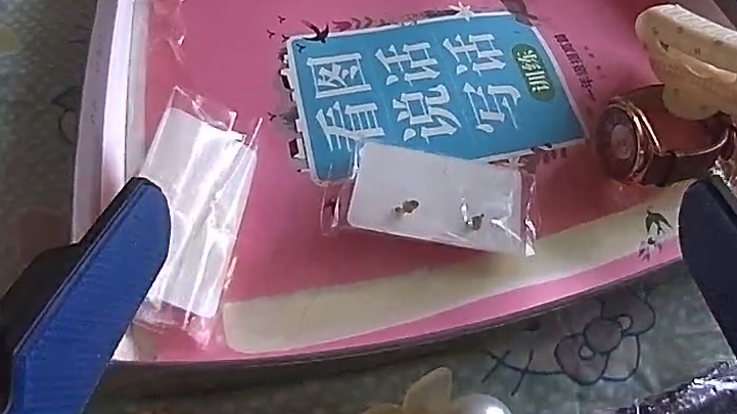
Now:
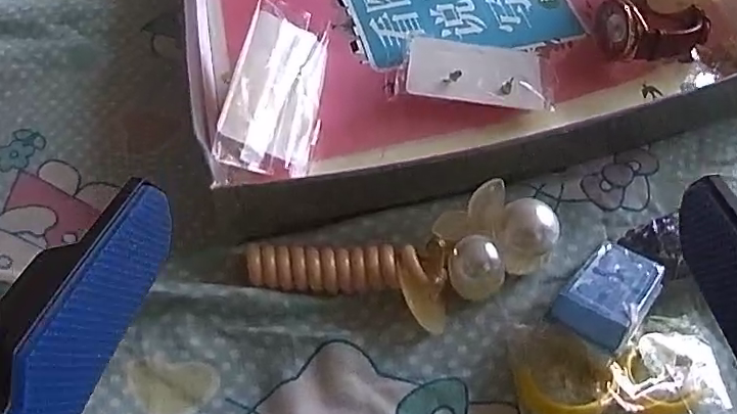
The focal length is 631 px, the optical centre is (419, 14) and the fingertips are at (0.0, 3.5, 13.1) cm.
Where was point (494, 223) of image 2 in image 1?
out of view
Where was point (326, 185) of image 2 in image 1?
[226, 366]
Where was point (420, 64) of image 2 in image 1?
[369, 185]
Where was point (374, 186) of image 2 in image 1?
[288, 367]
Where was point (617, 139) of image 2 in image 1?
[607, 292]
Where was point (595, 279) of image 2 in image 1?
out of view
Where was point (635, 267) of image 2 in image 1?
out of view
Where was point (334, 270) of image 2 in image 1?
out of view
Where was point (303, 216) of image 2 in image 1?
[203, 385]
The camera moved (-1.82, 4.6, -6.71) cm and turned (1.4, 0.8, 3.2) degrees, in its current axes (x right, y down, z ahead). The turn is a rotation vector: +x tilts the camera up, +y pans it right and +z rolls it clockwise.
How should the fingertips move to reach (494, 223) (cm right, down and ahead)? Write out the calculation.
In image 1: out of view, so can't triangulate
Estimated depth: about 21.6 cm
Right of the camera: about 2.7 cm
Down from the camera: about 7.5 cm
Offset = (right, down, depth) - fingertips = (2.7, 7.5, 21.6) - (0.0, 3.5, 13.1) = (2.7, 4.0, 8.5) cm
Between the fingers? no
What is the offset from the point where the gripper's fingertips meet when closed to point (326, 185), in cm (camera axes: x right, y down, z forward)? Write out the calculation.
In image 1: (226, 366)
Lens distortion: too large to triangulate
Estimated depth: about 21.4 cm
Right of the camera: about -3.3 cm
Down from the camera: about 6.0 cm
Offset = (right, down, depth) - fingertips = (-3.3, 6.0, 21.4) - (0.0, 3.5, 13.1) = (-3.3, 2.5, 8.3) cm
Between the fingers? no
